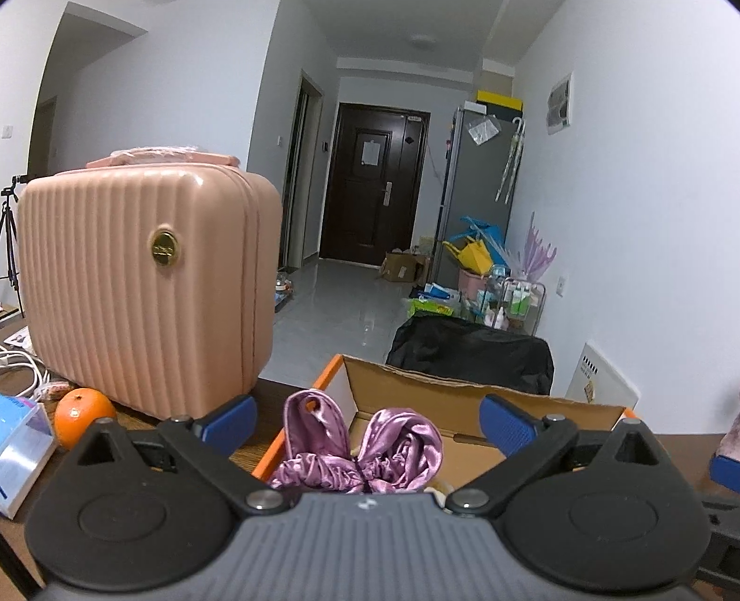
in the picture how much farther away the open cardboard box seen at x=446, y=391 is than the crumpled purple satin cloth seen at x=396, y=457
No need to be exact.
15 cm
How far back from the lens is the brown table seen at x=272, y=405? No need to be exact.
36 cm
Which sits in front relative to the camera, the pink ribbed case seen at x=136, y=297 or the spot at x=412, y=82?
the pink ribbed case seen at x=136, y=297
